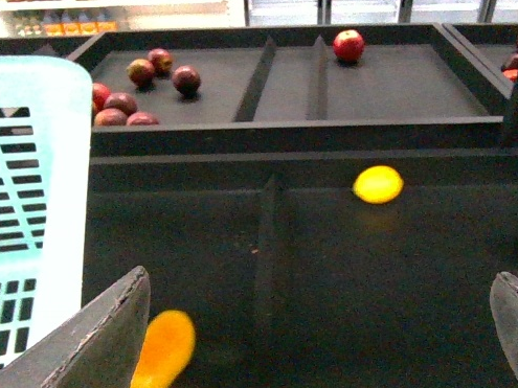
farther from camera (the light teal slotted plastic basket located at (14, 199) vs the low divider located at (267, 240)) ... the low divider
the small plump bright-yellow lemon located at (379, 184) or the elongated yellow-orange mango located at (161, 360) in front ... the elongated yellow-orange mango
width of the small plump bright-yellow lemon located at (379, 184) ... 9.2 centimeters
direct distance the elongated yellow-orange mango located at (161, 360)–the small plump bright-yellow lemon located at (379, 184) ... 47.7 centimeters
